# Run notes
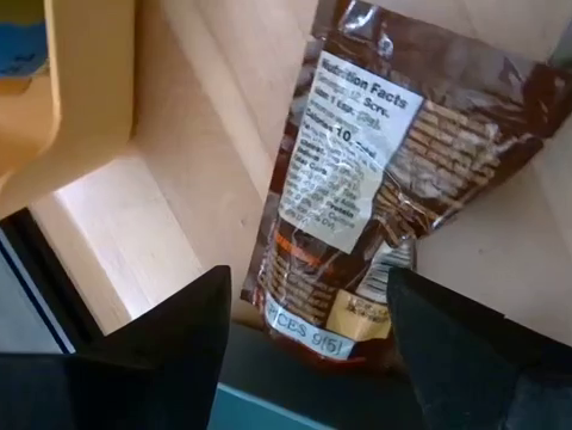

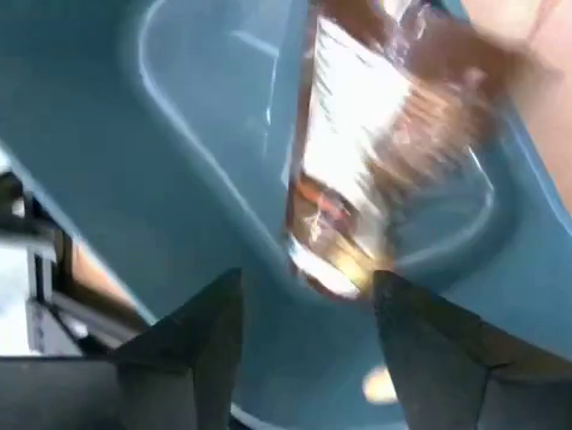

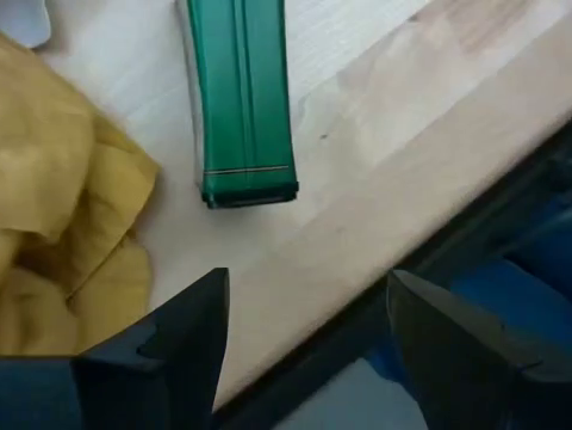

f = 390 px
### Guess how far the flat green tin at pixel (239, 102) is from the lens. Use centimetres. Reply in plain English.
I'd estimate 11.8 centimeters.

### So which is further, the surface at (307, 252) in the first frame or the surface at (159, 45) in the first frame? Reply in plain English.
My answer is the surface at (159, 45) in the first frame.

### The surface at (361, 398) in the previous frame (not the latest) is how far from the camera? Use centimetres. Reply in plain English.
It's 16.2 centimeters away.

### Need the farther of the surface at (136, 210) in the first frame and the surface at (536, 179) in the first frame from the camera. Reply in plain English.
The surface at (136, 210) in the first frame is more distant.

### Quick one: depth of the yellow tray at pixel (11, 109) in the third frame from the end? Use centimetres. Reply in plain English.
Its depth is about 19.9 centimeters.

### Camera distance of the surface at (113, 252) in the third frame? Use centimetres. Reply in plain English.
Approximately 15.5 centimeters.

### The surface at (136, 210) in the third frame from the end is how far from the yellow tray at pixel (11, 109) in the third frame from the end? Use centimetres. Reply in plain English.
About 9.0 centimeters.

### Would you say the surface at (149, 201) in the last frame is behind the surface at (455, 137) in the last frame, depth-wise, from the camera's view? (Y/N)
N

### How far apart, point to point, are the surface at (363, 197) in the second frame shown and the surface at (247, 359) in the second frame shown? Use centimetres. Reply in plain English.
My estimate is 9.5 centimeters.

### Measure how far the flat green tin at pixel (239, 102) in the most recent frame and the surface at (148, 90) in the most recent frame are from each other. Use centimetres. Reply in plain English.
I get 6.4 centimeters.

